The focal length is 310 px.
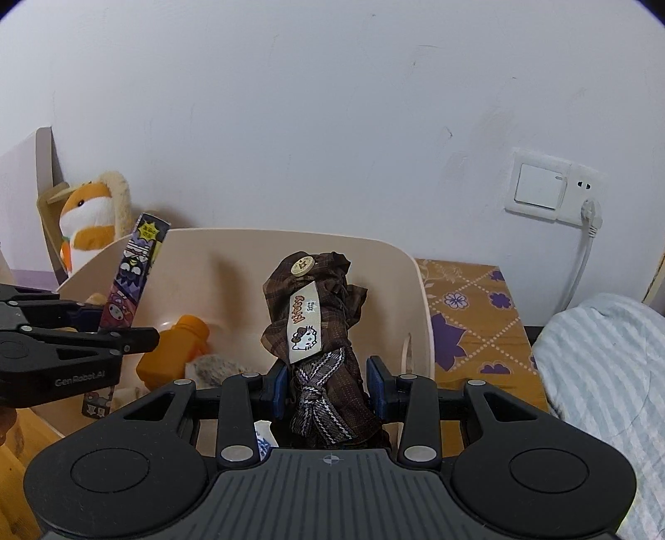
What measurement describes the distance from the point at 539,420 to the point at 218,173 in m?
0.45

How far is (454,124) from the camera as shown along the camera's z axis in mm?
312

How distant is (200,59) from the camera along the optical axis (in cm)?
29.4

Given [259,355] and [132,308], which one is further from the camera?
[259,355]

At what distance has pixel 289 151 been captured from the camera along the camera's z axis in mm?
367

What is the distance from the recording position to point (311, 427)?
106mm

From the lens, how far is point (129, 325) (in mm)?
183

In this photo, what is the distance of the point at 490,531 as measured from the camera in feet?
0.11

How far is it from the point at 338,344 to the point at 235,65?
0.37m

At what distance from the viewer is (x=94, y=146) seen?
14.96 inches

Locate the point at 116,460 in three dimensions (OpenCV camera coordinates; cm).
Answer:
(-4.5, 3.5, 4.6)

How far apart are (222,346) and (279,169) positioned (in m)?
0.24

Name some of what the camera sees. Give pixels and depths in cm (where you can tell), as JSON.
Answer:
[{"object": "orange bottle", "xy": [175, 353], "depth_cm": 24.3}, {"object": "tub", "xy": [412, 266], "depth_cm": 20.6}, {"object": "striped blanket", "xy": [603, 366]}, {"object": "patterned orange cloth", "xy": [470, 316], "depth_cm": 33.5}, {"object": "white cable", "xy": [586, 251]}, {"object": "folded brown plaid umbrella", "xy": [316, 307], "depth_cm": 14.0}]

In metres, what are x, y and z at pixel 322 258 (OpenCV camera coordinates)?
(-0.004, -0.017, 0.158)

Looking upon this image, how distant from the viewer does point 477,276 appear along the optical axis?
1.292 ft

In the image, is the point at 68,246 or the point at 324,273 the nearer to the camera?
the point at 324,273

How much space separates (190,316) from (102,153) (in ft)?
1.24

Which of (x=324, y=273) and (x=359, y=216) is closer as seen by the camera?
(x=324, y=273)
